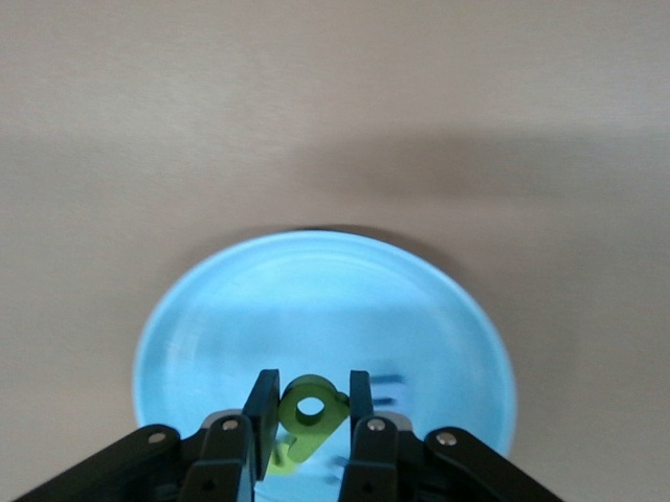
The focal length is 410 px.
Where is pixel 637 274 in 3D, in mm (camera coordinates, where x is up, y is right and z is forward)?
(-10, 158, 212)

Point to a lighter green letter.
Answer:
[281, 454]

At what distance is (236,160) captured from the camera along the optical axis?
20.7 centimetres

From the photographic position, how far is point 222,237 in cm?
21.8

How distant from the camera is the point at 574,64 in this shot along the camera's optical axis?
188mm

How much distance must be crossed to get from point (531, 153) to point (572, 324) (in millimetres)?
97

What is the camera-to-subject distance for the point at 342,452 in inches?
9.63

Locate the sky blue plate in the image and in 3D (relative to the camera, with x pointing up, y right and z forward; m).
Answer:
[325, 303], at (-0.026, -0.007, 0.219)

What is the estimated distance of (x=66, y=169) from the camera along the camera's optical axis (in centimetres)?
21.3

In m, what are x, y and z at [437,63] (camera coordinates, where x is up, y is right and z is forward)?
(0.091, 0.047, 0.191)

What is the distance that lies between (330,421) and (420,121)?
0.143m

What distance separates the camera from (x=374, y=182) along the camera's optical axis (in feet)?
0.678

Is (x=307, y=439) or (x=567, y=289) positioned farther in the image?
(x=567, y=289)

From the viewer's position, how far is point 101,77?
0.654 ft

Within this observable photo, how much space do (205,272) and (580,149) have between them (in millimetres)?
193

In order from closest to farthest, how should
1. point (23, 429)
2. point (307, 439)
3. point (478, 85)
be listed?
1. point (307, 439)
2. point (478, 85)
3. point (23, 429)

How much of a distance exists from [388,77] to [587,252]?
5.37 inches

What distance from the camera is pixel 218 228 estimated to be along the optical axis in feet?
0.712

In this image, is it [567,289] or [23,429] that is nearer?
[567,289]
